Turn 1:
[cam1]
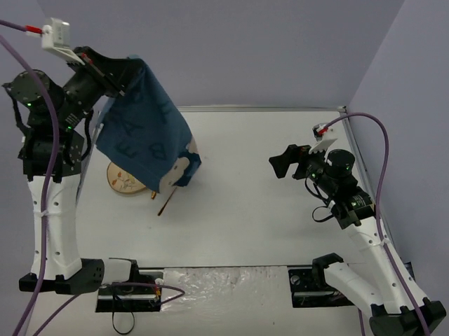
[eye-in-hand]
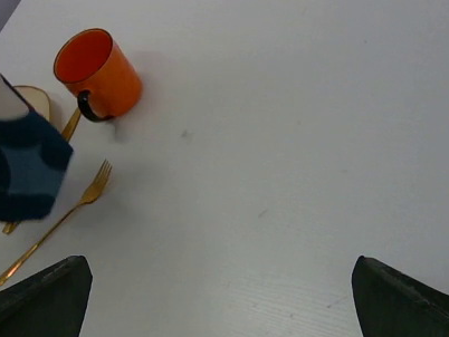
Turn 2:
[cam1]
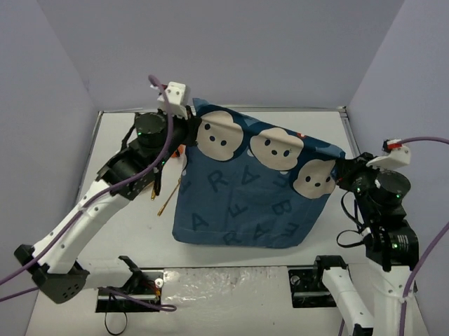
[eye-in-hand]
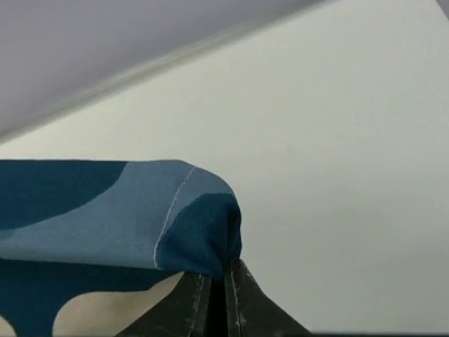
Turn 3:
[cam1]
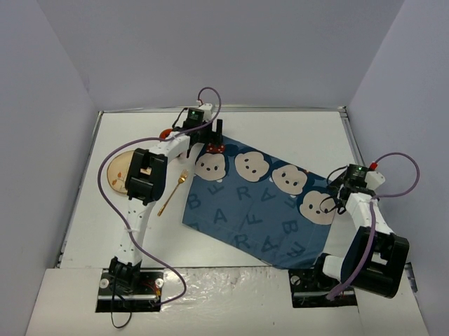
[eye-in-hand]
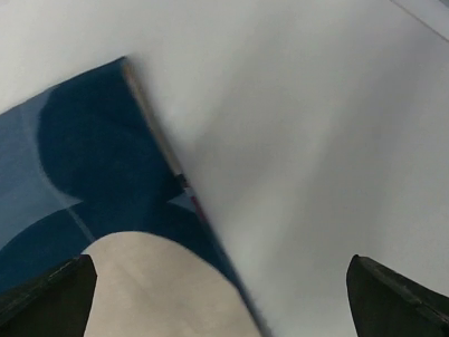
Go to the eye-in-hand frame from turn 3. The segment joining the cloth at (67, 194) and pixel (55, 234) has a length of 19 mm.
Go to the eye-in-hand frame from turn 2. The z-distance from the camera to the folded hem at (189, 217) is 131 mm.
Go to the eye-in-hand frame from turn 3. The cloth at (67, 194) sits 191 mm from the camera.
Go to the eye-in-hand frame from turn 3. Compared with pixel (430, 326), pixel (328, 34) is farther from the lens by 89 mm.
